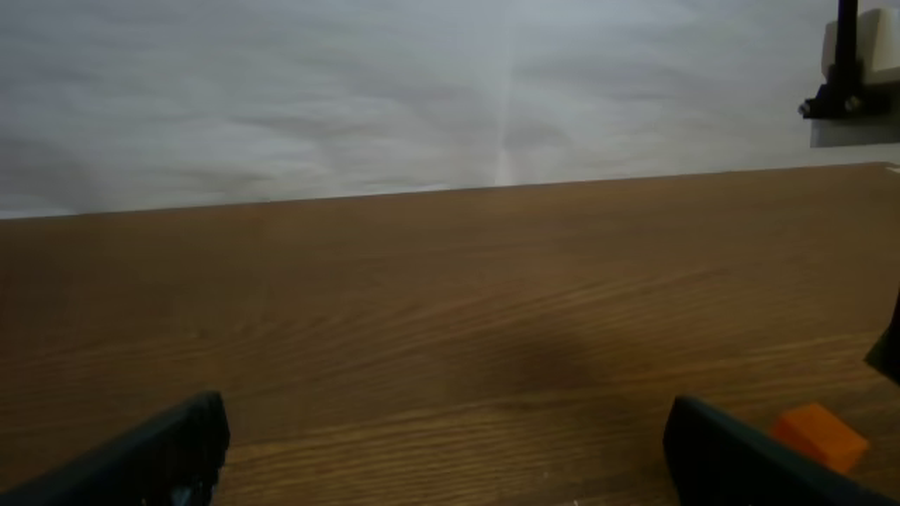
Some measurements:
[request] How far to the side of the end effector does the orange cube @ 810,430 lie?
[reply] For the orange cube @ 810,430: 17.9 centimeters right.
[request] Going by the picture from the wrist, should the gripper shift up or shift down to point at the orange cube @ 810,430?
[reply] Down, in the image.
[request] How far in front of the end effector tip, along its axis, is the orange cube @ 810,430?
[reply] Around 10.4 centimeters to go.
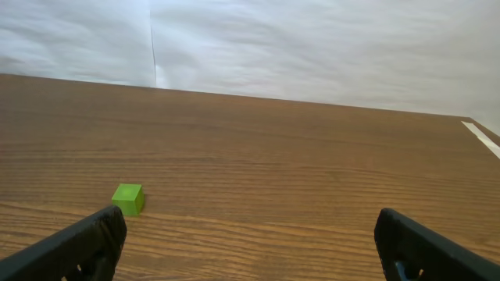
[request] How far to the side of the end effector does the green cube @ 127,199 lie?
[reply] For the green cube @ 127,199: 14.4 centimeters left.
[request] How far in front of the end effector tip, along its axis, is the green cube @ 127,199?
[reply] Around 15.4 centimeters to go.
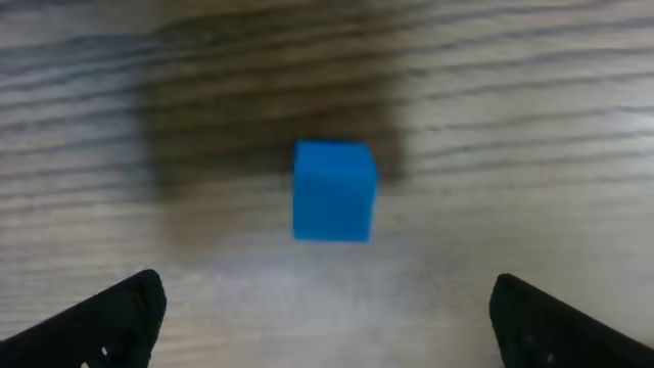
[request] How far to the side of the end effector does the blue cube @ 334,184 lie?
[reply] For the blue cube @ 334,184: 0.2 centimeters right.
[request] How far in front of the end effector tip, along its axis, is the blue cube @ 334,184?
[reply] Around 1.7 centimeters to go.
